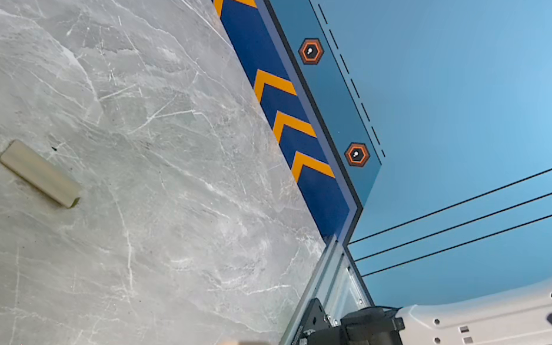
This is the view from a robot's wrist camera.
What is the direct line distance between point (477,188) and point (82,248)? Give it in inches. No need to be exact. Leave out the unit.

26

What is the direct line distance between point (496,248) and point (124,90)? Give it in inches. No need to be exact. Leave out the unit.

26

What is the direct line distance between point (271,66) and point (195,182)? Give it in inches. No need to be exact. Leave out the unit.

15

